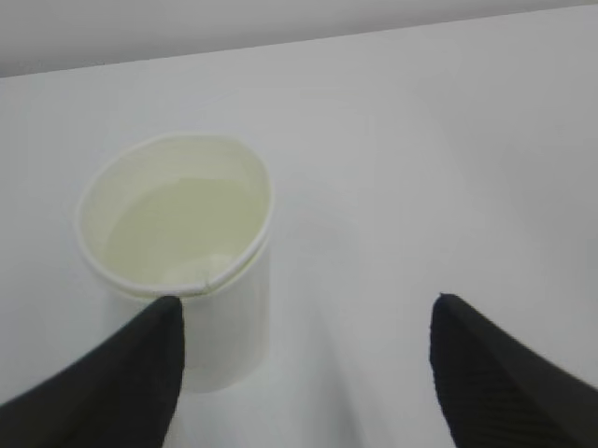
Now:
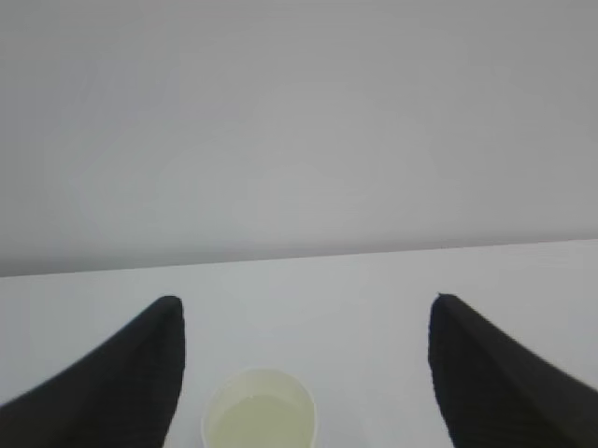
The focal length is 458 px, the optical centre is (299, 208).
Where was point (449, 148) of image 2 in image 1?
out of view
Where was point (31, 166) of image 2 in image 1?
out of view
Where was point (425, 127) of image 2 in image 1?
out of view
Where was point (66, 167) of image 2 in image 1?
out of view
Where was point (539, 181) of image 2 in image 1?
out of view
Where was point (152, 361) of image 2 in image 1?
on the gripper
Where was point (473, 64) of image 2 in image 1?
out of view
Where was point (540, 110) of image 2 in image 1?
out of view
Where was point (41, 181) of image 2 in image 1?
out of view
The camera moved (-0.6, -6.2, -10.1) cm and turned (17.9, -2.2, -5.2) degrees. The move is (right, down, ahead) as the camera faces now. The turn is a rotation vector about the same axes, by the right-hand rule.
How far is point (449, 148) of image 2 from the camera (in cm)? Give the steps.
In image 1: out of view, so can't triangulate
Estimated depth ≈ 50.0 cm
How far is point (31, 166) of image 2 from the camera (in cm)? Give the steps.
In image 1: out of view, so can't triangulate
Estimated depth ≈ 46.0 cm
